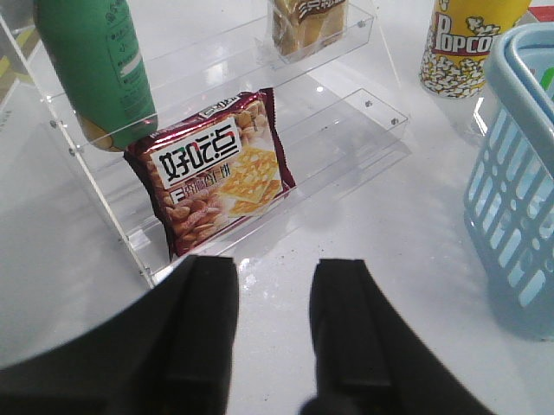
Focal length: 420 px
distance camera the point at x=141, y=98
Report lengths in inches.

Roughly 14.0 inches

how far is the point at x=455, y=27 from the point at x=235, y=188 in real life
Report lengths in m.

Roughly 0.336 metres

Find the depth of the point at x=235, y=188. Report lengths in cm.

Roughly 40.1 centimetres

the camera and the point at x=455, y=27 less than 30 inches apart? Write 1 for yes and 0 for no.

1

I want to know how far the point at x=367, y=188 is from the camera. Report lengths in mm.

Roughly 483 millimetres

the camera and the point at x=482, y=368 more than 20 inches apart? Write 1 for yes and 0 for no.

0

